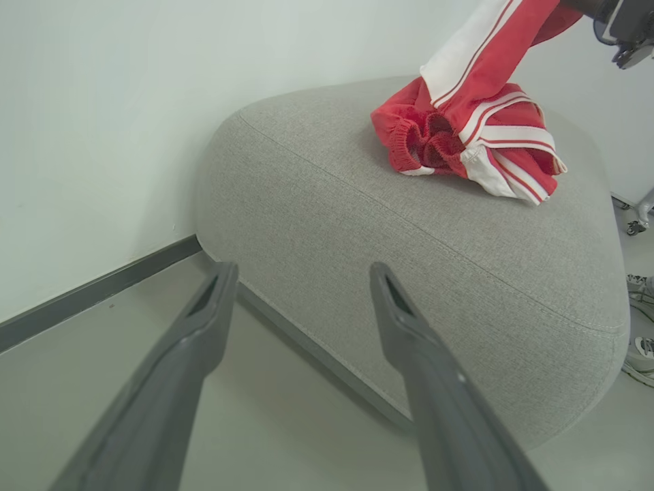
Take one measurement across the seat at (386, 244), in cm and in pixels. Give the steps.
True size ≈ 55.0 cm
Edges: (194, 200), (626, 300)
Size in the image = √((626 - 194)² + (300 - 200)²) = 443 px
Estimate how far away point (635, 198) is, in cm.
142.7
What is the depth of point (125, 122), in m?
0.40
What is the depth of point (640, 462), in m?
0.57
